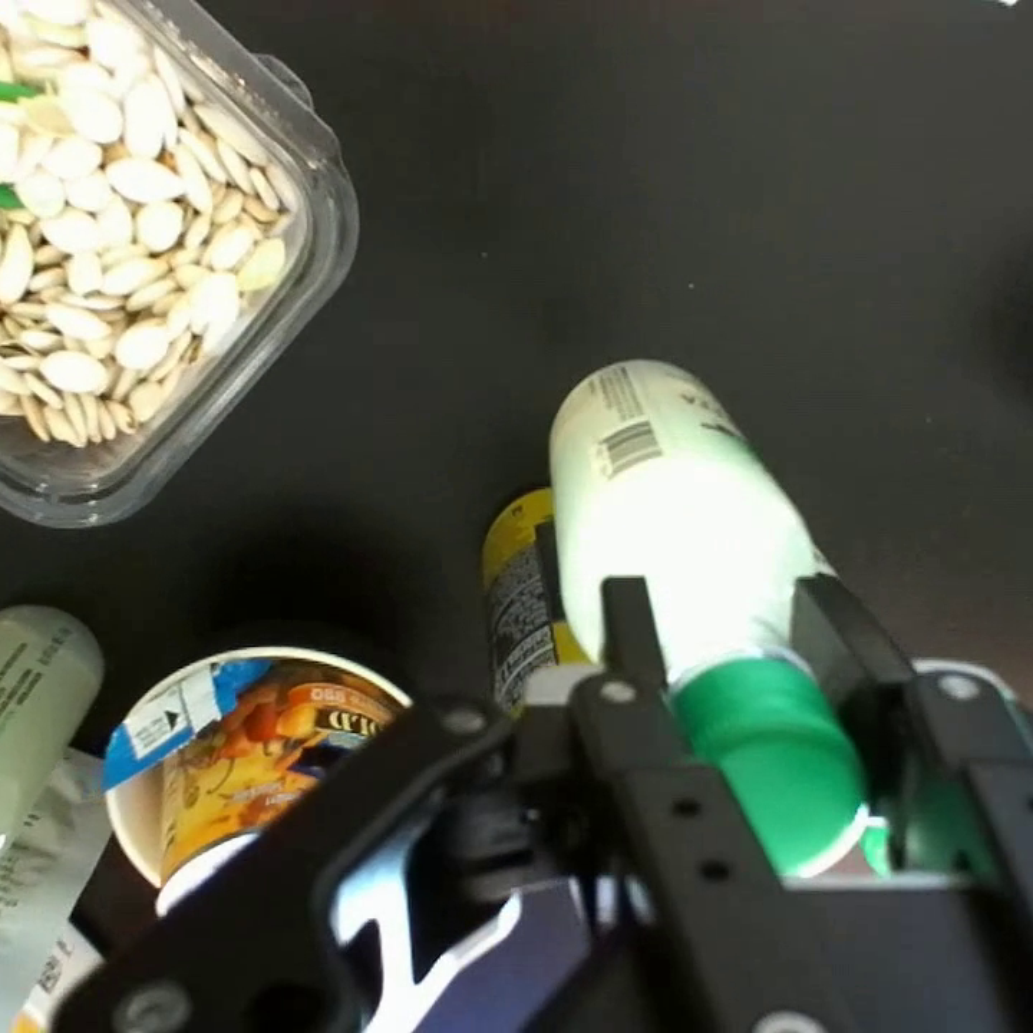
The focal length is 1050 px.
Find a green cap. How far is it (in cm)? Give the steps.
Location: (753, 712)
Edges: (719, 666), (846, 847)
Apparent size = sqrt((846 - 719)^2 + (847 - 666)^2) = 221 px
Actual size: about 2.8 cm
Distance from the camera = focal length * actual size / apparent size = 1050 * 2.8 / 221 = 13.3 cm
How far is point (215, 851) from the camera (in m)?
0.308
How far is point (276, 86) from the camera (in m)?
0.271
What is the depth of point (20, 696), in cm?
33.9
